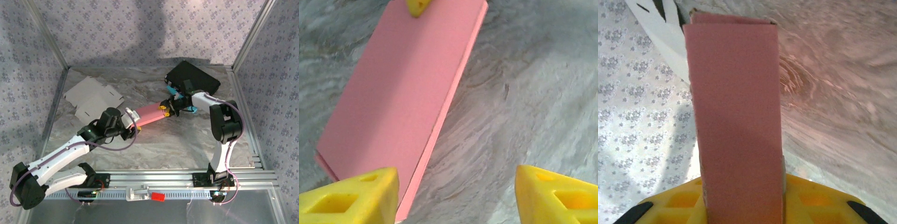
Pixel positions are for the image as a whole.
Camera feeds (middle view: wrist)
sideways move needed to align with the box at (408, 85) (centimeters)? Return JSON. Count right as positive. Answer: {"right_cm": -3.9}
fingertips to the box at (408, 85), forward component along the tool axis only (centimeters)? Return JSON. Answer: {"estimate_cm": 10.7}
